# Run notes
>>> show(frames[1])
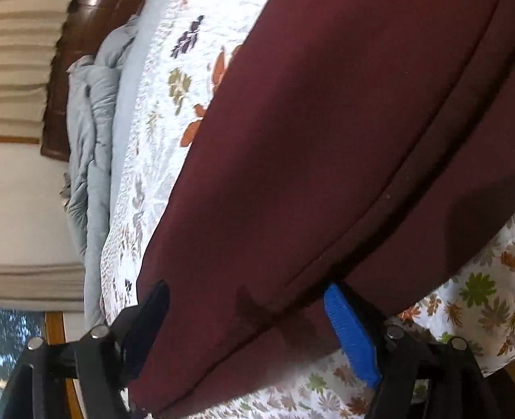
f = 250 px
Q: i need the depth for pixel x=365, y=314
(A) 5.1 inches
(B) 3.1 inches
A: (B) 3.1 inches
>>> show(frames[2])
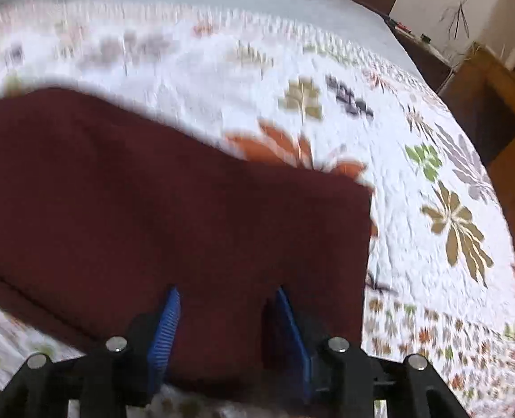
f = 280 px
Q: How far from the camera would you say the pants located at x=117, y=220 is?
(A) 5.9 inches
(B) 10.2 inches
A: (A) 5.9 inches
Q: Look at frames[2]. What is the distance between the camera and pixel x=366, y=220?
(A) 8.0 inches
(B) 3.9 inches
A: (A) 8.0 inches
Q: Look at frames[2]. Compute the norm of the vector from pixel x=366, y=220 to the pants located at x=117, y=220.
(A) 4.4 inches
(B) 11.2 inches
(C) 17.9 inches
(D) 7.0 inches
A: (D) 7.0 inches
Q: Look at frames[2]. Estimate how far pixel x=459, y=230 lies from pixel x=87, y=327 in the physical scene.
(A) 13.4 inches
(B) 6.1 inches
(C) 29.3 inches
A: (A) 13.4 inches
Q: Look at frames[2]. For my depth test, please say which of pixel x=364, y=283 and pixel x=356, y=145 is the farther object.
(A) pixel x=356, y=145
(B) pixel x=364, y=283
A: (A) pixel x=356, y=145
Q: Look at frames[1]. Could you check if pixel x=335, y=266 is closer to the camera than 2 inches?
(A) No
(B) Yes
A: (A) No
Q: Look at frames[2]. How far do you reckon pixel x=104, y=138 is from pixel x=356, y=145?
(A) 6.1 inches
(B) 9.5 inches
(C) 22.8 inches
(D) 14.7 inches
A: (B) 9.5 inches
